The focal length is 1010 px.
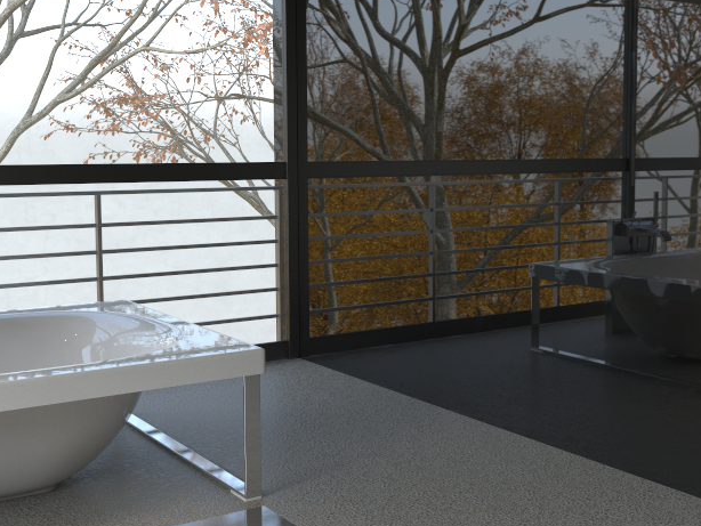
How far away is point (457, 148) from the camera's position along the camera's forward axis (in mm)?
4311

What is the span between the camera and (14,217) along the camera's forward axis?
6.31 m

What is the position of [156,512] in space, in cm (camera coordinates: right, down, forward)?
(-62, 80, 331)

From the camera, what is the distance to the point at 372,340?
499 cm

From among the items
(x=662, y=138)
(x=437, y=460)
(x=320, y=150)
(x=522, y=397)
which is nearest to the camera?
(x=662, y=138)

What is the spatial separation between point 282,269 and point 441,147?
5.37 metres

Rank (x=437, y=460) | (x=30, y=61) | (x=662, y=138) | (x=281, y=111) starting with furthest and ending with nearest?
1. (x=281, y=111)
2. (x=30, y=61)
3. (x=437, y=460)
4. (x=662, y=138)

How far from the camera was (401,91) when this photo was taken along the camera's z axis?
4638 mm

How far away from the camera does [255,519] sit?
3230mm

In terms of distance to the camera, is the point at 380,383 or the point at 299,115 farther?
the point at 299,115

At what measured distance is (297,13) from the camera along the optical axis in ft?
17.8

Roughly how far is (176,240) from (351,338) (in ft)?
7.59

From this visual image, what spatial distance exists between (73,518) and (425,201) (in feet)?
6.72

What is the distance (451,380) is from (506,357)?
0.41m

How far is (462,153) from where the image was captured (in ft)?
14.0

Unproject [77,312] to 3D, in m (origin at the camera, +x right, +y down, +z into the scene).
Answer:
(-1.10, 0.20, 4.17)

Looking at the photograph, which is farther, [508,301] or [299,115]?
[299,115]

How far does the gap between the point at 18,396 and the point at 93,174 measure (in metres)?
2.17

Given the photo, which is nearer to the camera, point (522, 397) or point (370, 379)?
point (522, 397)

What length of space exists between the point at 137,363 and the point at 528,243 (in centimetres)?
162

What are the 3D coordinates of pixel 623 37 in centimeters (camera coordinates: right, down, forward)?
(95, -79, 346)

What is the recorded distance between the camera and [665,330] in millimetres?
3401

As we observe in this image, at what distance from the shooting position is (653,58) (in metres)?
3.36
